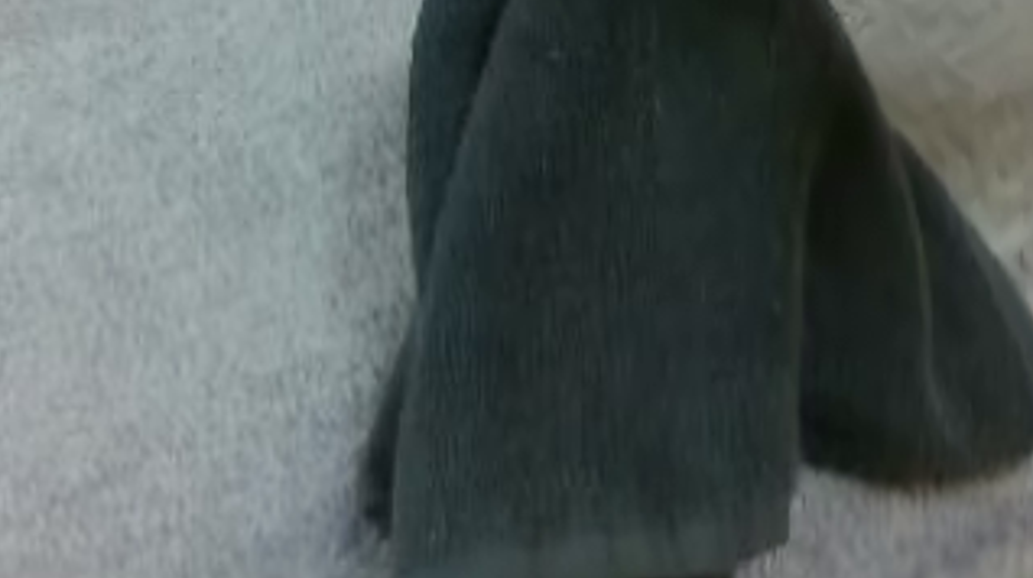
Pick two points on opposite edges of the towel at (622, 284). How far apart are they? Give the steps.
Real size ≈ 14.5 cm
Edges: (369, 505), (862, 77)
Size in the image = √((862 − 369)² + (505 − 77)²) = 653 px
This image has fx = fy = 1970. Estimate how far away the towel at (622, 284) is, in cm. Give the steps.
Distance = focal length × real size / size in the image = 1970 × 14.5 / 653 = 43.7 cm
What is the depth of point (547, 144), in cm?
39.4
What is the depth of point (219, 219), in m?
0.484
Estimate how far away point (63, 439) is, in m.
0.437
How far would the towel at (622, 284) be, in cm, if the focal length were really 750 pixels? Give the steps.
Distance = focal length × real size / size in the image = 750 × 14.5 / 653 = 16.7 cm
